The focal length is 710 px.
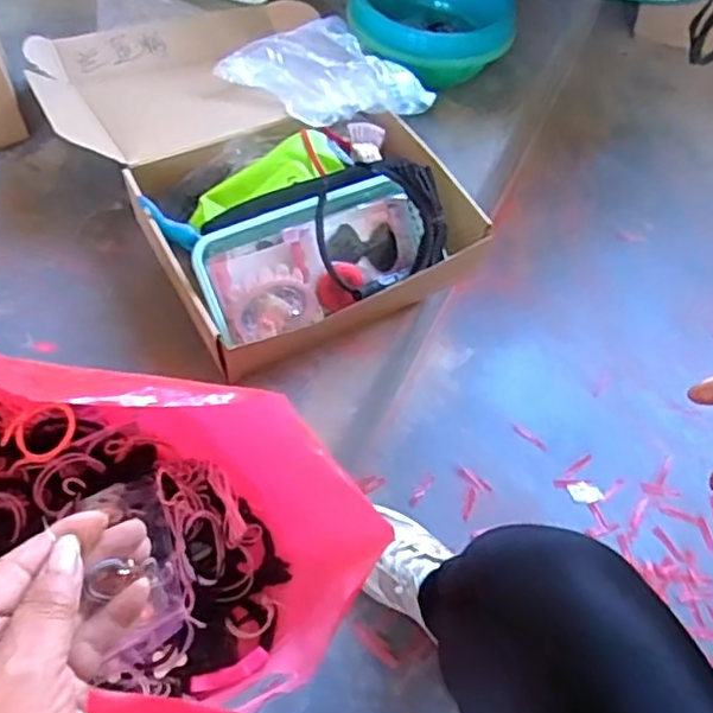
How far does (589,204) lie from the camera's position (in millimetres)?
1204

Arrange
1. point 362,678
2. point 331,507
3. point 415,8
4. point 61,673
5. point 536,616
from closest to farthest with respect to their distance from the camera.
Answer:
point 61,673 < point 536,616 < point 331,507 < point 362,678 < point 415,8

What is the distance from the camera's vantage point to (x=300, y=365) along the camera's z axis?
749 millimetres

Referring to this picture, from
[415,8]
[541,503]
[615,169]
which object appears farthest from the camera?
[615,169]

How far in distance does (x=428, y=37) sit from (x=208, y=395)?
744 mm

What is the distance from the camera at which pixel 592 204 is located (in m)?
1.207

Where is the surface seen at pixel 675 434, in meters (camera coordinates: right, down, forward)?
(0.427, 0.105, 0.954)

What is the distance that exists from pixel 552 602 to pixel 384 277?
43.8cm

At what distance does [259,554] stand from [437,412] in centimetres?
42.4

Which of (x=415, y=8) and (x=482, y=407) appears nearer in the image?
(x=482, y=407)

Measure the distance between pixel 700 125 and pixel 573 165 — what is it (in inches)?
12.41

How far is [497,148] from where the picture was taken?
1.001 metres

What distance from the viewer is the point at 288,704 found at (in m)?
0.727

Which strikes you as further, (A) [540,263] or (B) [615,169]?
(B) [615,169]

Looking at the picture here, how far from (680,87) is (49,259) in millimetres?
1309

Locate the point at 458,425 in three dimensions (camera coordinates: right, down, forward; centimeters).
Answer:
(13.5, 9.1, 93.8)

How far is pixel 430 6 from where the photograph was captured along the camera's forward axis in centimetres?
106.1

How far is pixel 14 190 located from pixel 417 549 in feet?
2.127

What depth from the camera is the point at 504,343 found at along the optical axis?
1.020 metres

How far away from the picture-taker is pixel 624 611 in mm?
356

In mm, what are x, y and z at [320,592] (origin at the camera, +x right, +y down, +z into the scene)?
(-26, 172, 517)

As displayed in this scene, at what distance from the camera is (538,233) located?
1134 millimetres
